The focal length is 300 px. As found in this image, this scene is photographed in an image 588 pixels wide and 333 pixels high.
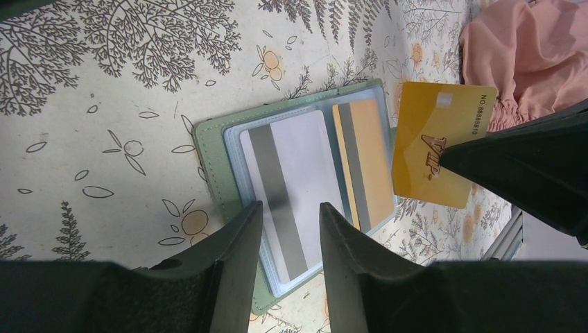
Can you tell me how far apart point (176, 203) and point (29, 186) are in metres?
0.049

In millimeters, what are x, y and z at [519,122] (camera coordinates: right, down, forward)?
(272, -57, 359)

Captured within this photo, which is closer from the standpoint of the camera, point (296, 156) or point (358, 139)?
point (296, 156)

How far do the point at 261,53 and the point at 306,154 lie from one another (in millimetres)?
60

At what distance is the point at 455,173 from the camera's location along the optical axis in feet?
0.644

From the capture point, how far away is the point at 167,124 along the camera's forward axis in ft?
0.417

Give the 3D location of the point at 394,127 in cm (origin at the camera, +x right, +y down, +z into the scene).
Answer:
(8.4, -3.6, 25.2)

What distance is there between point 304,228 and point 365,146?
74 mm

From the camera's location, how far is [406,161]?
0.697 feet

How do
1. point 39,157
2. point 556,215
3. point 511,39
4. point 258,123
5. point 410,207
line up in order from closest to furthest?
point 39,157
point 258,123
point 556,215
point 410,207
point 511,39

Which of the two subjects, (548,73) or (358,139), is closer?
(358,139)

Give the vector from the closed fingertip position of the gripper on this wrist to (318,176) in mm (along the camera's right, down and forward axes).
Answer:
(16, -15, 25)

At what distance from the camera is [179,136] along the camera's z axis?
0.429 ft

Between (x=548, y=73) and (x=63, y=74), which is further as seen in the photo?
(x=548, y=73)

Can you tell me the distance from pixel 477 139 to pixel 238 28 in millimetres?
156

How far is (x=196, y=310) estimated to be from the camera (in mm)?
54

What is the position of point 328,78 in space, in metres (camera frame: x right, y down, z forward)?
(0.022, -0.060, 0.196)

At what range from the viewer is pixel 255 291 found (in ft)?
0.504

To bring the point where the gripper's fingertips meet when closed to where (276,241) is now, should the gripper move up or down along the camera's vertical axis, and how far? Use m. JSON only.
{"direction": "down", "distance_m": 0.019}

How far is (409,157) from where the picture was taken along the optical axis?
8.28 inches

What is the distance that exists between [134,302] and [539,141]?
20.7 cm

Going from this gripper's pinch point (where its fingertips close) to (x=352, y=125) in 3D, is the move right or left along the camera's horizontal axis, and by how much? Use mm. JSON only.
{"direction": "right", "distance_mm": 39}

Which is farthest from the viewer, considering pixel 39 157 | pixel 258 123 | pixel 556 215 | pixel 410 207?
pixel 410 207

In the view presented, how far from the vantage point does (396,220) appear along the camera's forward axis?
260 millimetres

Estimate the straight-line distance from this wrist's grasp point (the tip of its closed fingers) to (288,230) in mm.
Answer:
18

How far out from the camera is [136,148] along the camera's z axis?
4.69 inches

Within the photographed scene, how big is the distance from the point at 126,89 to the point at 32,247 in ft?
0.208
